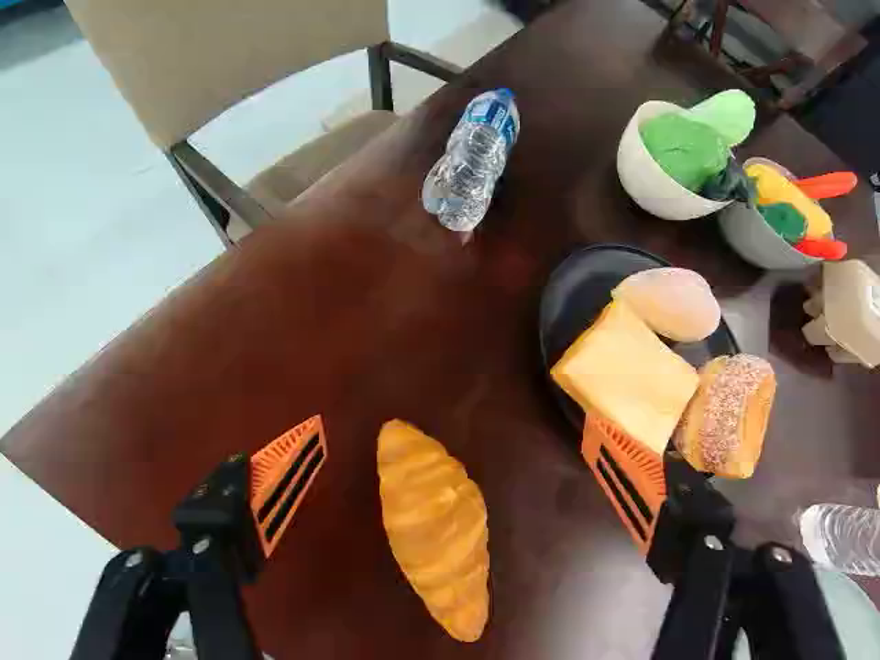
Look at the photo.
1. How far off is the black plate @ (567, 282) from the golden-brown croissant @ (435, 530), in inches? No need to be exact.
10
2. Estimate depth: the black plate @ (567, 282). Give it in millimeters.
342
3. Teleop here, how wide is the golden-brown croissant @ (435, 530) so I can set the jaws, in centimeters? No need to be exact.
7
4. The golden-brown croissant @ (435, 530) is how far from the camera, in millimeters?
200
